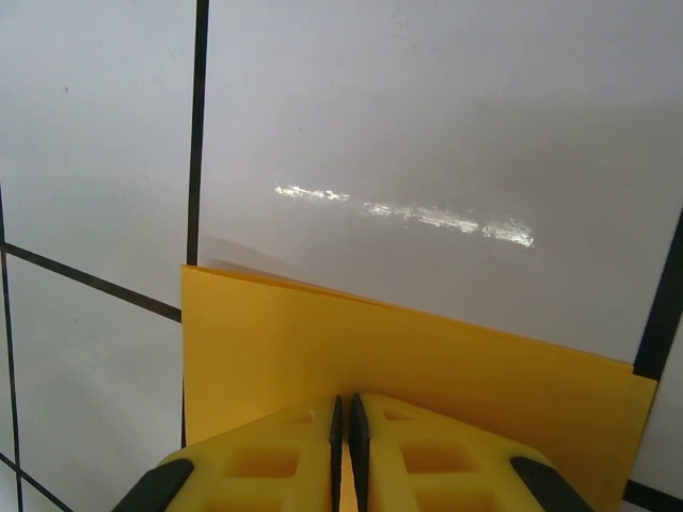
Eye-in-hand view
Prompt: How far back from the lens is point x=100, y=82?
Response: 11.7 centimeters.

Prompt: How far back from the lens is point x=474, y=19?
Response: 7.0 centimeters.

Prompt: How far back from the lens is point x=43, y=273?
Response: 14.7 centimeters.

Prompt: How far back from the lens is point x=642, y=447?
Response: 6.8 centimeters.

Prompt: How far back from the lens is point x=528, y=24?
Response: 6.6 centimeters.

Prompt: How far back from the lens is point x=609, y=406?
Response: 6.8 centimeters.

